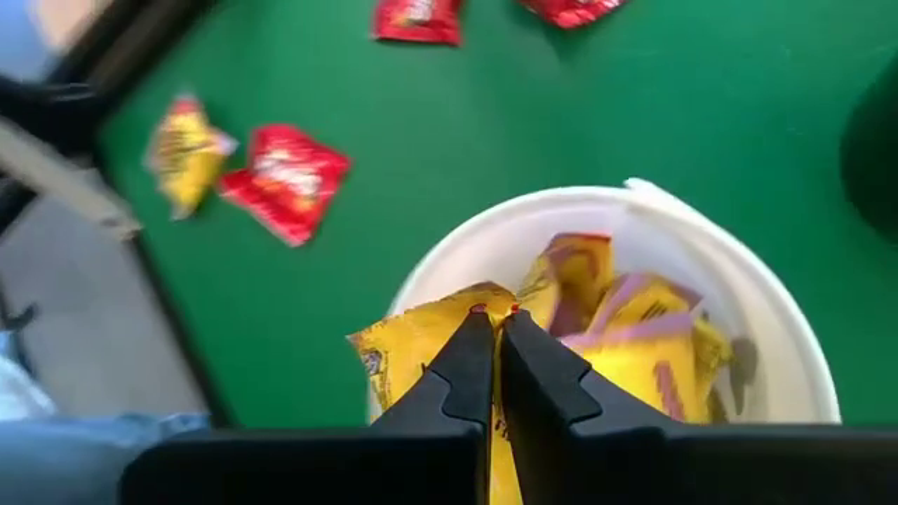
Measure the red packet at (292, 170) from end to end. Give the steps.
True span ≈ 6.9 cm
Opposite edges: (258, 218), (315, 140)
Apparent span = √((315 - 258)² + (218 - 140)²) = 97 px
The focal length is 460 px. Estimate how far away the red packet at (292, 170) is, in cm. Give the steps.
Depth = focal length · true span / apparent span = 460 · 6.9 / 97 = 32.7 cm
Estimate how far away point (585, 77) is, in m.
0.27
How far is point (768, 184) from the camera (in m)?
0.24
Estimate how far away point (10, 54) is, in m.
0.45
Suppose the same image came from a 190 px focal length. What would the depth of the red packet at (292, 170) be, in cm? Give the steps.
Depth = focal length · true span / apparent span = 190 · 6.9 / 97 = 13.5 cm
